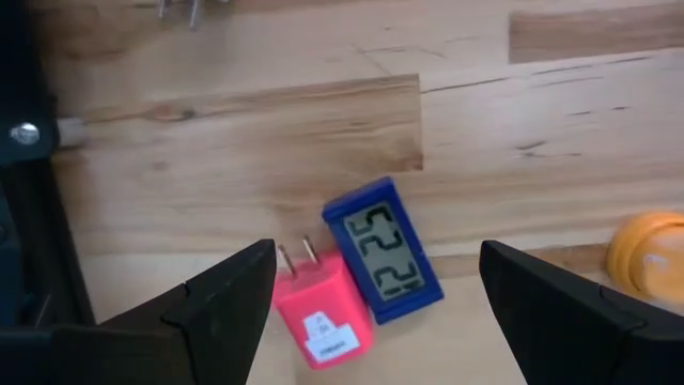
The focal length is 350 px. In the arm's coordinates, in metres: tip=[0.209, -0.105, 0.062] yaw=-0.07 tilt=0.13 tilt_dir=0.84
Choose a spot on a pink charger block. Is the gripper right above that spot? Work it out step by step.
Pink charger block: pixel (319, 305)
Where the gripper would land: (358, 211)
Gap right in the image ≈ -0.019 m
Gap up in the image ≈ -0.034 m
Image right, in the arm's axes = (cos(yaw), sin(yaw)) = (cos(-0.07), sin(-0.07)) = (0.998, -0.070)
Image up, in the arm's axes = (-sin(yaw), cos(yaw)) = (0.070, 0.998)
Move = gap right · image right + gap up · image up = -0.019 · (0.998, -0.070) + (-0.034) · (0.070, 0.998) = (-0.021, -0.033) m
Target = tip + move = (0.209, -0.105) + (-0.021, -0.033) = (0.188, -0.138) m
Length of the move = √((-0.021)² + (-0.033)²) = 0.039 m
Lined up (within 0.02 m)? 0.039 ≥ 0.02, so no
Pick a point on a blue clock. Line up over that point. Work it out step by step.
Blue clock: pixel (382, 249)
Where the gripper would land: (358, 211)
Gap right in the image ≈ 0.010 m
Gap up in the image ≈ -0.019 m
Image right, in the arm's axes = (cos(yaw), sin(yaw)) = (cos(-0.07), sin(-0.07)) = (0.998, -0.070)
Image up, in the arm's axes = (-sin(yaw), cos(yaw)) = (0.070, 0.998)
Move = gap right · image right + gap up · image up = 0.010 · (0.998, -0.070) + (-0.019) · (0.070, 0.998) = (0.009, -0.020) m
Target = tip + move = (0.209, -0.105) + (0.009, -0.020) = (0.218, -0.125) m
Length of the move = √(0.009² + (-0.020)²) = 0.022 m
Lined up before the move (within 0.02 m)? 0.022 ≥ 0.02, so no
